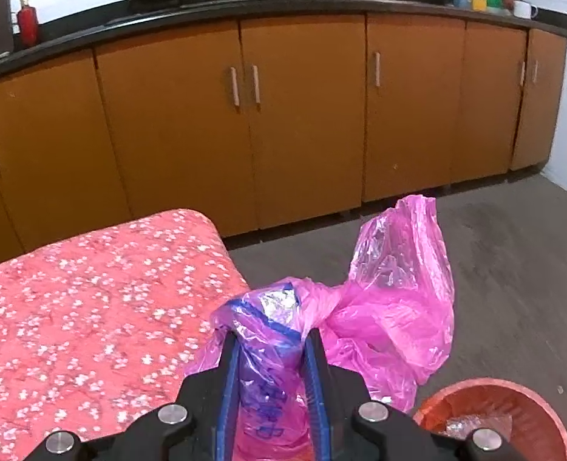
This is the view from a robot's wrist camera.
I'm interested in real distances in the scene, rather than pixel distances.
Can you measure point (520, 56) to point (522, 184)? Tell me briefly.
About 640 mm apart.
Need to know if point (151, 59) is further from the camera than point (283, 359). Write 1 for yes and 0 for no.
1
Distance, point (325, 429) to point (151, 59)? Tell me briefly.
Straight line: 977 mm.
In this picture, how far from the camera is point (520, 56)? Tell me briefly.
Somewhere near 1191 mm.
